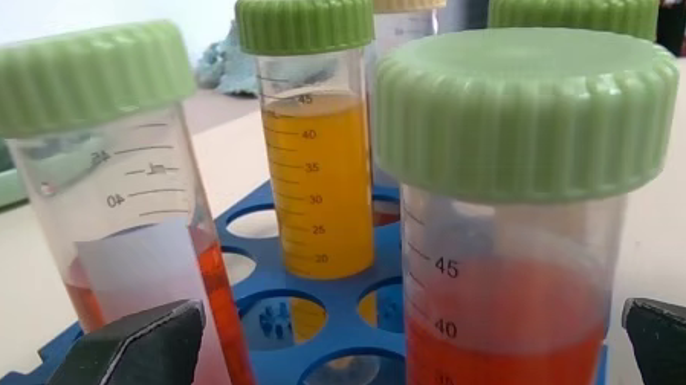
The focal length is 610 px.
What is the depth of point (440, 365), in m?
0.09
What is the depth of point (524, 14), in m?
0.12
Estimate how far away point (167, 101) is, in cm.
9.6
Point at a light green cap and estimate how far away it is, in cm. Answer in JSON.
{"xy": [489, 113], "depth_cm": 6.3}
